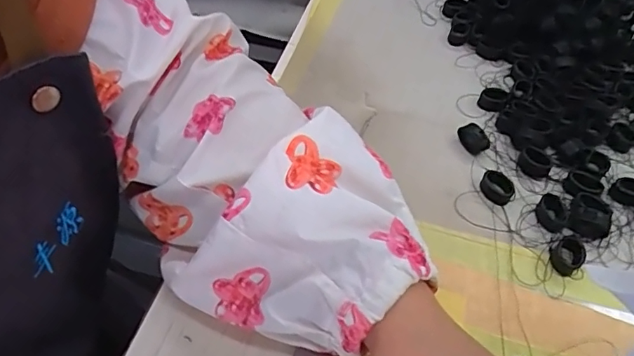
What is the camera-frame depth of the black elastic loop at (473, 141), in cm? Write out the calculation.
Opposite edges: (465, 125), (481, 152)
Real size across the view ≈ 2.0 cm
Size in pixels = sqrt((481 - 465)^2 + (152 - 125)^2) = 31 px
Focal length ≈ 500 px
Distance = focal length * real size / size in pixels = 500 * 2.0 / 31 = 32.3 cm
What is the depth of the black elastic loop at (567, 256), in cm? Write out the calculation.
Opposite edges: (552, 267), (581, 243)
Real size across the view ≈ 2.1 cm
Size in pixels = sqrt((581 - 552)^2 + (267 - 243)^2) = 38 px
Distance = focal length * real size / size in pixels = 500 * 2.1 / 38 = 27.6 cm
